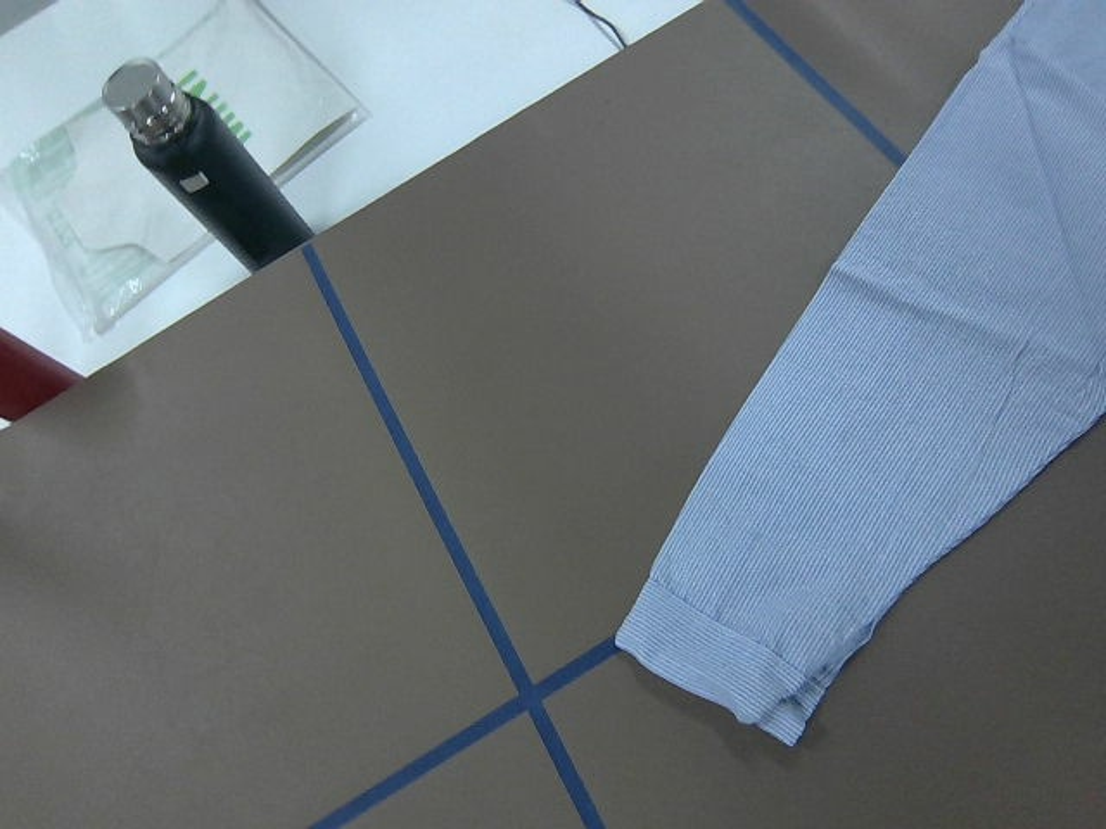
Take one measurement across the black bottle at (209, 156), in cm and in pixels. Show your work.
Real size ~ 6.8 cm
Opposite edges: (173, 193), (233, 134)
Apparent size = sqrt((233 - 173)**2 + (193 - 134)**2) = 84 px
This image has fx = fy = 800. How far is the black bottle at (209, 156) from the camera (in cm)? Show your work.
Distance = focal length * real size / apparent size = 800 * 6.8 / 84 = 64.8 cm
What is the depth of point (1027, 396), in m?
0.489
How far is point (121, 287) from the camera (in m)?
0.820
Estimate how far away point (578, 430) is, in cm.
54.4
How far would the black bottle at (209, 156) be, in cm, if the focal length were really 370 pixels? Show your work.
Distance = focal length * real size / apparent size = 370 * 6.8 / 84 = 30.0 cm
